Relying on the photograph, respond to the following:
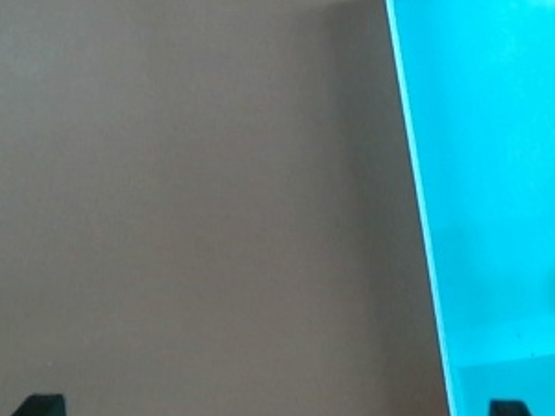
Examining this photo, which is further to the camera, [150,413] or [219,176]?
[150,413]

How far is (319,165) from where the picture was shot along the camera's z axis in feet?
1.798

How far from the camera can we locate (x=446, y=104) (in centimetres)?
52.9

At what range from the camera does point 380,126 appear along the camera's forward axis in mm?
539

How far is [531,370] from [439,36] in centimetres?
26.3

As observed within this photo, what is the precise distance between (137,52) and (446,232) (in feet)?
0.897

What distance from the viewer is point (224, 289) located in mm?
572

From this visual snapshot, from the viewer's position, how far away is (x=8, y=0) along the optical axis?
0.551m

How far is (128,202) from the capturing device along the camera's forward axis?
0.568 meters

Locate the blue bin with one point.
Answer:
[424,171]

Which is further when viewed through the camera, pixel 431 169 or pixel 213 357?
pixel 213 357

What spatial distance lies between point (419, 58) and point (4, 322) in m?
0.387

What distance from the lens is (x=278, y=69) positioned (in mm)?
539

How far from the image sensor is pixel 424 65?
0.526 meters

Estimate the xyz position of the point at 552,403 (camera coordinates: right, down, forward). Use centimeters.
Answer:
(18.9, 13.4, 48.7)

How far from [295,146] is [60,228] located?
196mm

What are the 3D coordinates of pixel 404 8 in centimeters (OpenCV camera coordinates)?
(9.5, -14.9, 52.0)
